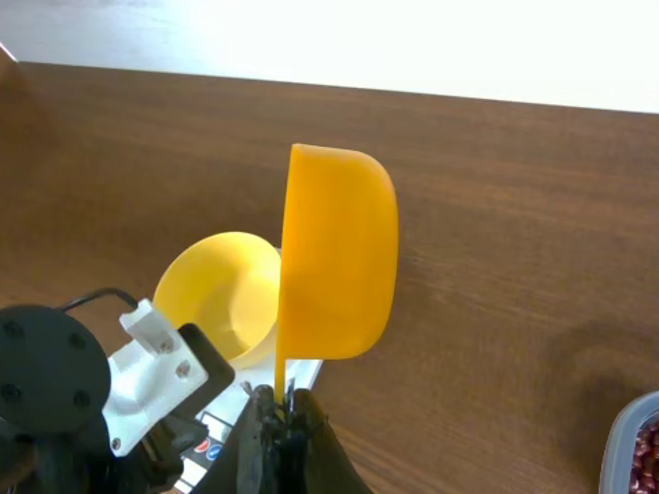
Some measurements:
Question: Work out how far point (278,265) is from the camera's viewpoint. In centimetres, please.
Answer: I'd say 36.5 centimeters.

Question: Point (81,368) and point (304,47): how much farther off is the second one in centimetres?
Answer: by 37.9 centimeters

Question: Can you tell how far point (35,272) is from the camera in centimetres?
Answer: Maybe 53.6 centimeters.

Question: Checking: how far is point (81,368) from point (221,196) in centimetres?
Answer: That's roughly 37.1 centimeters.

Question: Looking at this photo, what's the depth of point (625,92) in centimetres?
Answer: Roughly 45.2 centimeters from the viewpoint.

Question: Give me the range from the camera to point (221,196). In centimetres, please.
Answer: 53.0 centimeters.

